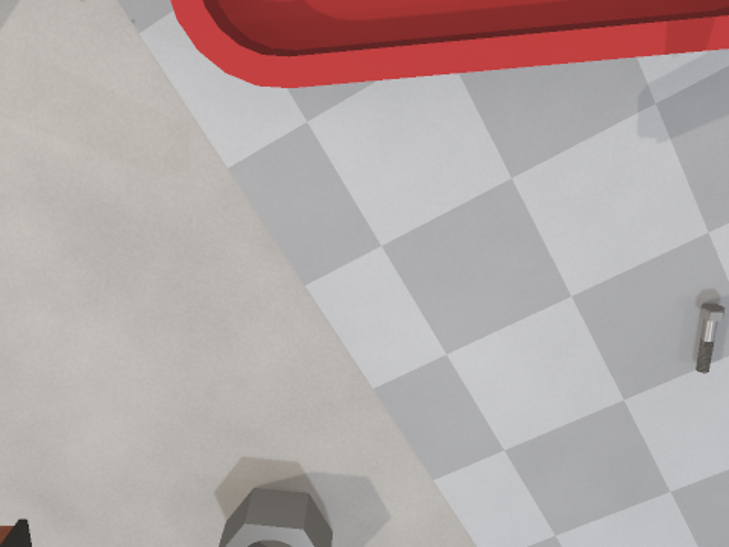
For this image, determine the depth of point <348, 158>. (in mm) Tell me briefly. About 151 millimetres from the camera.
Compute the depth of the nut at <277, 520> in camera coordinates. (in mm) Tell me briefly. About 178 millimetres.
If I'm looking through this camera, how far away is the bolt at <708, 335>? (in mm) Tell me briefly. Depth: 161 millimetres.
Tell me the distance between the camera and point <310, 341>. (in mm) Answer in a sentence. It's about 170 millimetres away.
